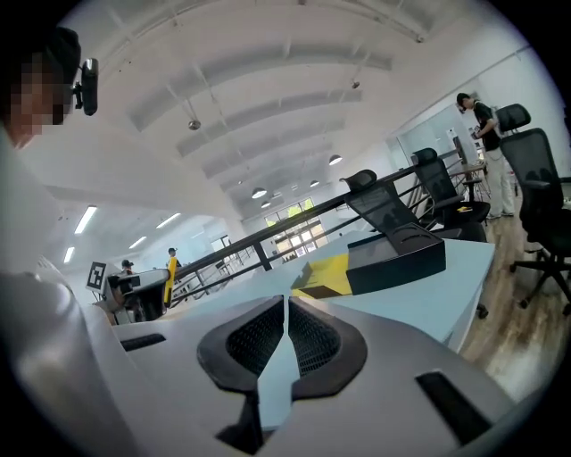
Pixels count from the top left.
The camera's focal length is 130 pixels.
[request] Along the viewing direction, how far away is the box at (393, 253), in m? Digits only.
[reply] 0.3
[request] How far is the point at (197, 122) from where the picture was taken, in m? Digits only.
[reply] 1.5
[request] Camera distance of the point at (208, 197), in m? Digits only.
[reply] 4.1
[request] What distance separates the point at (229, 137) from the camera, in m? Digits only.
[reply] 3.1
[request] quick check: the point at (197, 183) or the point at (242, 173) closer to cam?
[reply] point at (197, 183)
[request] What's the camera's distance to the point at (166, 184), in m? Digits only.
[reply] 2.2
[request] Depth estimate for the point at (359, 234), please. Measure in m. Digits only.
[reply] 0.8
